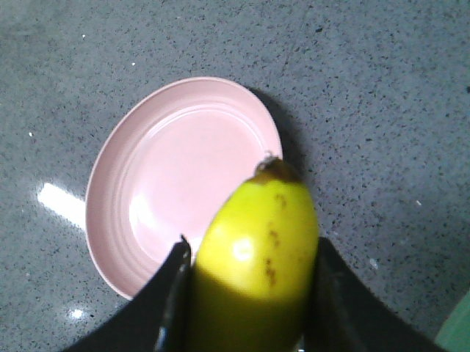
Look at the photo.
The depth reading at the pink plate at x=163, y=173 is 33 centimetres.
